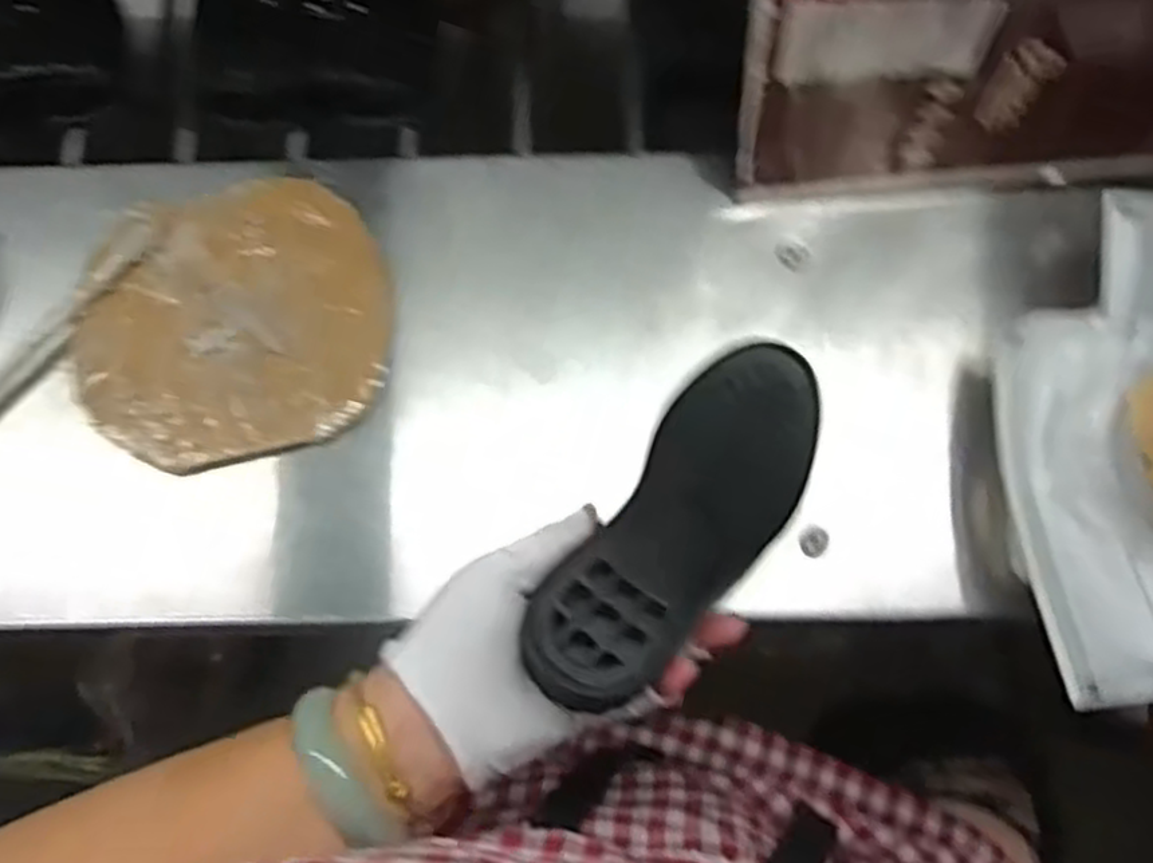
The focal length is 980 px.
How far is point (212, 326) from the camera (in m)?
0.476
